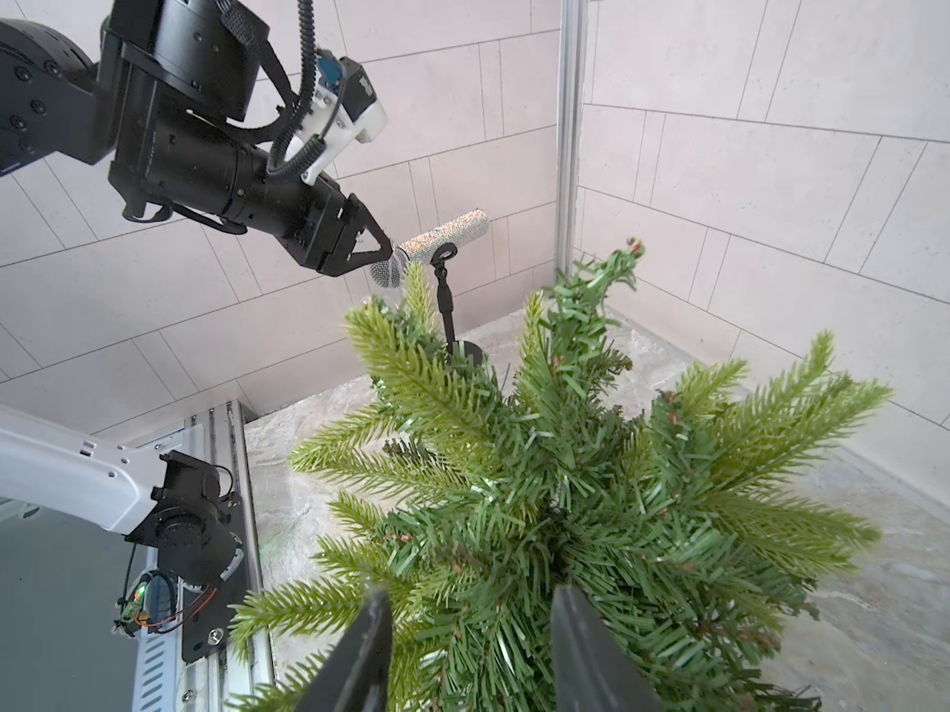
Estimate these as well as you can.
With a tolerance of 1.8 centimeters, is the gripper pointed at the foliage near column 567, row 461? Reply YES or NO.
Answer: NO.
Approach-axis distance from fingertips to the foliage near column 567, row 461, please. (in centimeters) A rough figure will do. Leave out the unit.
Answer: 7
